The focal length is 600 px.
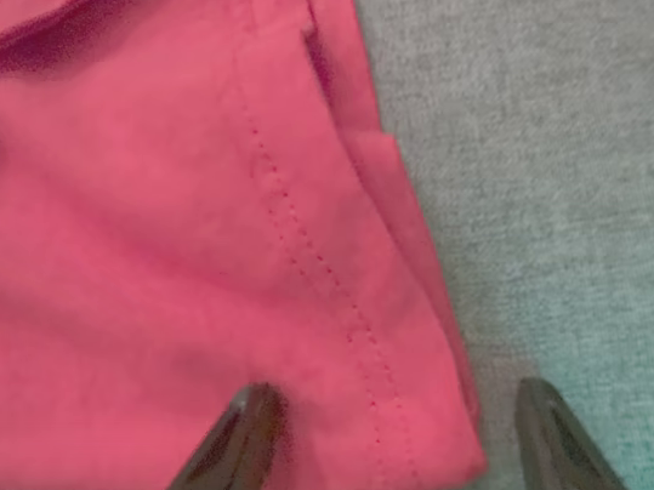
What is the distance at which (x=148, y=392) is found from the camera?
0.363 ft

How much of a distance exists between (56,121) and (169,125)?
1.23 inches

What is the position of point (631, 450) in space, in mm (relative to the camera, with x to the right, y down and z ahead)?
(46, 31, 83)

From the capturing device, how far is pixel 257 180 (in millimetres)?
106

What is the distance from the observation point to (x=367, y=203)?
3.94 inches

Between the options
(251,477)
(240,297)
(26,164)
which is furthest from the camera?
(26,164)

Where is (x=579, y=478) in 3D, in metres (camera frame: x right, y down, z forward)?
(0.034, 0.031, 0.074)

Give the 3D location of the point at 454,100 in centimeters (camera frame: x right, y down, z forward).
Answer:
(2.4, -2.7, 11.8)

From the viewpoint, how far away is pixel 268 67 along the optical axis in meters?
0.113

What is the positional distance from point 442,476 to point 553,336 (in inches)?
1.15

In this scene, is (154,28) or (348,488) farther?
(154,28)

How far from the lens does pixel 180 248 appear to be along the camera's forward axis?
0.366 feet

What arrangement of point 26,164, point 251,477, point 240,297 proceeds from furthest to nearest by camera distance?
point 26,164 > point 240,297 > point 251,477

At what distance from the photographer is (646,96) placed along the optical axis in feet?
0.347

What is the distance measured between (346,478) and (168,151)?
0.221 ft

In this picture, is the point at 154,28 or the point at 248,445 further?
the point at 154,28

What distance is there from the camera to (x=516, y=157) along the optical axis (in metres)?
0.109

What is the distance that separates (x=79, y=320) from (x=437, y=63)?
0.084 metres

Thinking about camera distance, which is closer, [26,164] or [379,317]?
[379,317]

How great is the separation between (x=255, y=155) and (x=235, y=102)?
0.011 m

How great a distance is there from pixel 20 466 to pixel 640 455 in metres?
0.109

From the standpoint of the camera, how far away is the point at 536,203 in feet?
0.340

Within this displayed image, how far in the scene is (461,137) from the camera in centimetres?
11.4
